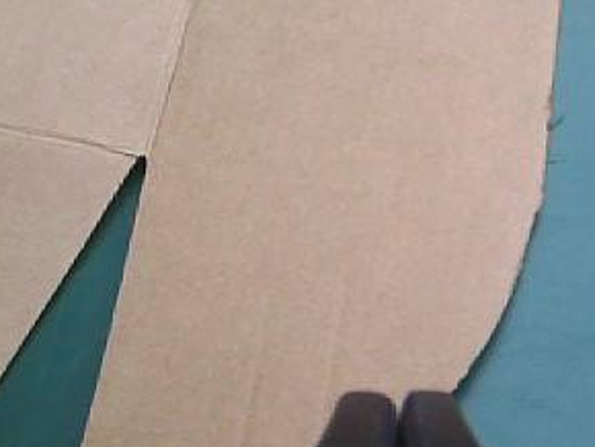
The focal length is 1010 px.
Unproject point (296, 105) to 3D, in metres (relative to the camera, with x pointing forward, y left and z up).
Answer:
(0.256, 0.000, 0.030)

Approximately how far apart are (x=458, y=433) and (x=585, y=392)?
0.128 meters

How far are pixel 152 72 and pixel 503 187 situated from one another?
9.4 centimetres

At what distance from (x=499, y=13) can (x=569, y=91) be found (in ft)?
0.093

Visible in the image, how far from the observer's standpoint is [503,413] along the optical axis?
0.224m

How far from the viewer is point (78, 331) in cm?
24.3

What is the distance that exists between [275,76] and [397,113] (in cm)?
3.3

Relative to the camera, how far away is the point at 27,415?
0.780ft

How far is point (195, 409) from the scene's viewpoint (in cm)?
23.1

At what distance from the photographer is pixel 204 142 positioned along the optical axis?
254mm

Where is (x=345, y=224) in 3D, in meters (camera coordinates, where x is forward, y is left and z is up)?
(0.243, -0.012, 0.000)

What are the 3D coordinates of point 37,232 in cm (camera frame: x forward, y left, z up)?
(25.0, 6.2, -0.2)

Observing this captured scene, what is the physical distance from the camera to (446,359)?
22.8cm

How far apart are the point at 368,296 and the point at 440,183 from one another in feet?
0.110

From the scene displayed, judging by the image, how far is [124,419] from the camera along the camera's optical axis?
23.2 centimetres

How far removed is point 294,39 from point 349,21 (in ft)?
0.050

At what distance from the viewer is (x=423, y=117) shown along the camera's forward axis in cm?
25.1

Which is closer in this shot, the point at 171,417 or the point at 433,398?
the point at 433,398

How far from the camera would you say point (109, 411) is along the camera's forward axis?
233 millimetres

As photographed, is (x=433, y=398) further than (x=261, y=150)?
No

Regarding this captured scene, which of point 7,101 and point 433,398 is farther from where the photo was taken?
point 7,101
